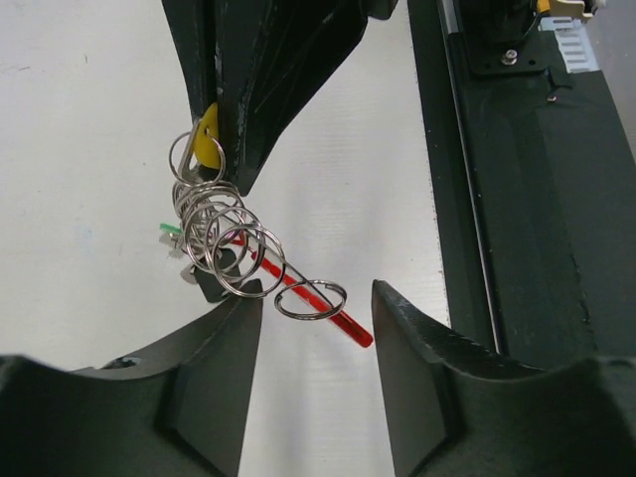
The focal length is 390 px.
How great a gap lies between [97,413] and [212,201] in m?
0.10

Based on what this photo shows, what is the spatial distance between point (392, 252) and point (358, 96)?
15.6cm

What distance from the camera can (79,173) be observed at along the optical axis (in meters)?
0.36

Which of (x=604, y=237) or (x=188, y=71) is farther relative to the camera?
(x=604, y=237)

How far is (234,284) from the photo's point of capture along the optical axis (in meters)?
0.14

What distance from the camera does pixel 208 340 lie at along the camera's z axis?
0.289ft

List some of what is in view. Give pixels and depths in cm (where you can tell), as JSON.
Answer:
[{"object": "red-headed key", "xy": [333, 310]}, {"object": "black base rail", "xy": [537, 199], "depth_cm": 31.3}, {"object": "end ring", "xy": [310, 299]}]

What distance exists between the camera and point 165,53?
400mm

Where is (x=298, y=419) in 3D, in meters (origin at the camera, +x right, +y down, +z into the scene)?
(-0.015, 0.123, 0.273)

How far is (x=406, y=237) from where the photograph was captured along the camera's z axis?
314 millimetres

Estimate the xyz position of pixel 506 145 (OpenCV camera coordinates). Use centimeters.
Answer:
(16.0, -8.5, 33.3)

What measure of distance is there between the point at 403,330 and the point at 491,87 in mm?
336

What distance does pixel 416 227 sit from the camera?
0.32m

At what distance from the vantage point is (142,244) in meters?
0.33

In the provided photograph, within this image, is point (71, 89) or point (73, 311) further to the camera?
point (71, 89)

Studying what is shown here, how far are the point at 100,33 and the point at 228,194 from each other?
1.334 feet

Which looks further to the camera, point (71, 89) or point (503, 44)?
point (71, 89)

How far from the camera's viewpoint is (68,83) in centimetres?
39.5
